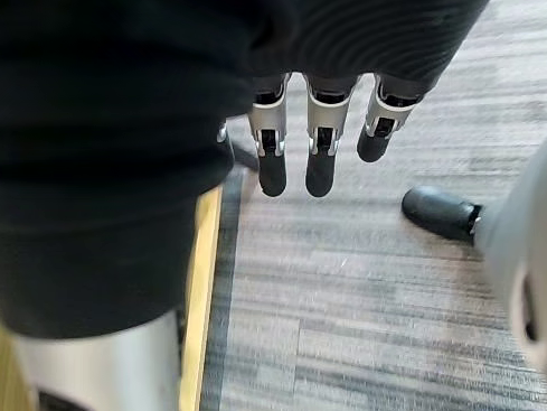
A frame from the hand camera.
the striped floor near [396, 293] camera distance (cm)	52.9
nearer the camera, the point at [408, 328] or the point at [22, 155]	point at [22, 155]
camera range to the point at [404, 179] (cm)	54.6
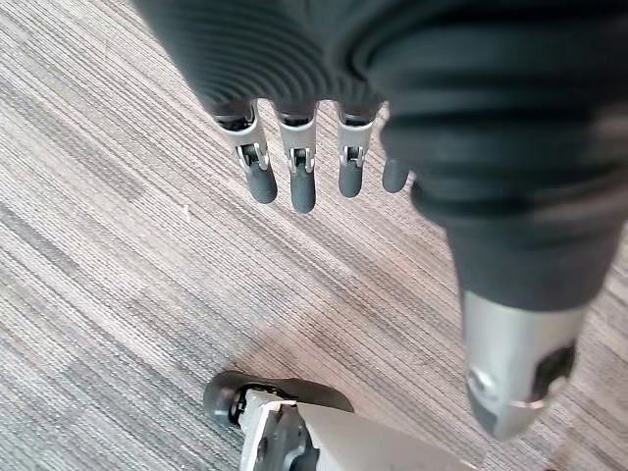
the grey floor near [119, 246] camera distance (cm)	40.4
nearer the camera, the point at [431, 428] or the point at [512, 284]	point at [512, 284]
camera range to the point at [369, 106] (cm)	10.5
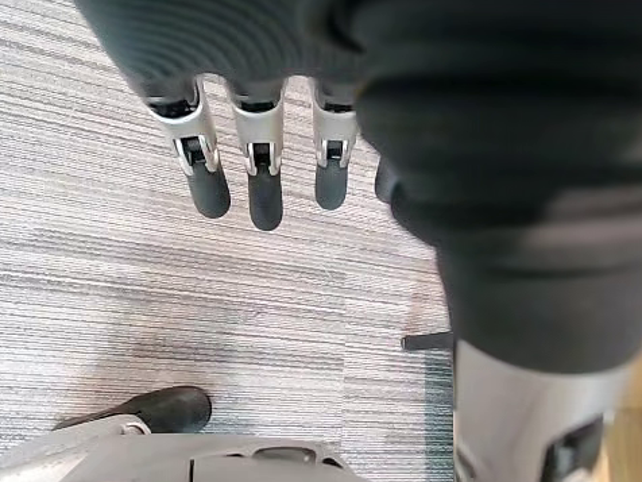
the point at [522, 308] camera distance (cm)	6.5
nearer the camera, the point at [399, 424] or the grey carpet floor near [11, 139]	grey carpet floor near [11, 139]
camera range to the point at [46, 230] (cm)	49.3
